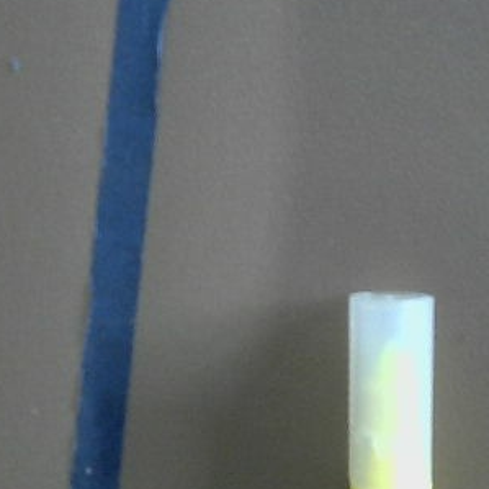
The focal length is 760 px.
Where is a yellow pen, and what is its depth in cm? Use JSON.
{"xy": [390, 324], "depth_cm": 13.2}
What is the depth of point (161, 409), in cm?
15.0
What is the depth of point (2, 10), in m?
0.147
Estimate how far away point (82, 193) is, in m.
0.148
